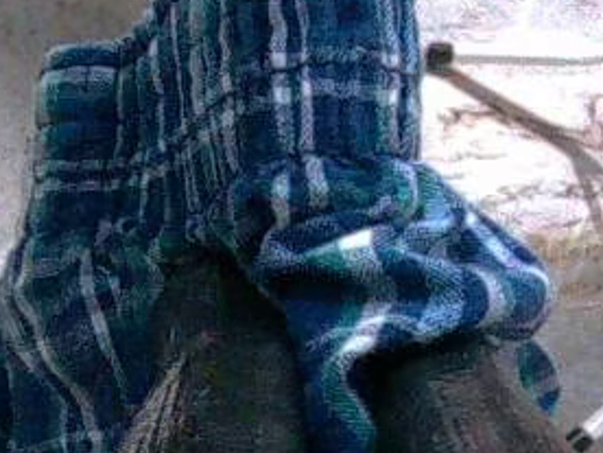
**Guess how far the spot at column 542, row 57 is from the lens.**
That's 41.1 inches.

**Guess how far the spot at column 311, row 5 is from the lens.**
That's 3.6 inches.

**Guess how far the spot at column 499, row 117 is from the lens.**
That's 42.4 inches.

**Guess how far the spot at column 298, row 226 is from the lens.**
That's 3.1 inches.

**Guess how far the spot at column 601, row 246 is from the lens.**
That's 41.9 inches.

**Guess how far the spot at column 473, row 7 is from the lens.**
That's 44.1 inches.

